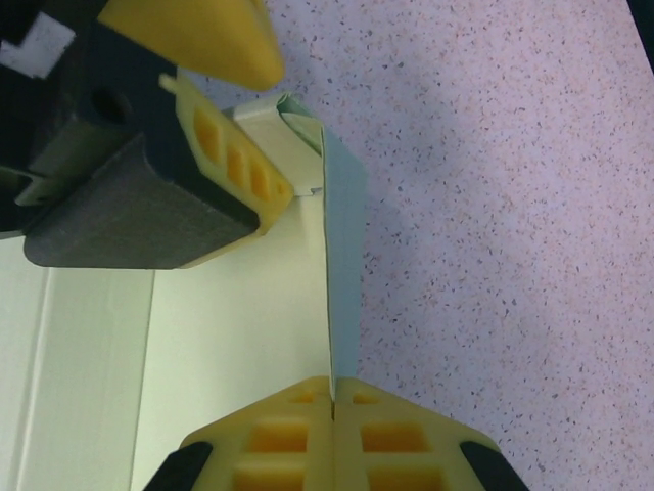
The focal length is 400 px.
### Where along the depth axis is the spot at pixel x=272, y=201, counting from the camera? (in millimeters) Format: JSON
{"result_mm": 110}

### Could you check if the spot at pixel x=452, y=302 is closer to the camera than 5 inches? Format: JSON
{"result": false}

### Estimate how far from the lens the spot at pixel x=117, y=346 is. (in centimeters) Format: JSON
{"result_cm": 17}

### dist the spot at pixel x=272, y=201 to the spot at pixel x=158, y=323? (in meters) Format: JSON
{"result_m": 0.10}

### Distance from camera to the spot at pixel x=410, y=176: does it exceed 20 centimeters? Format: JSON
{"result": true}

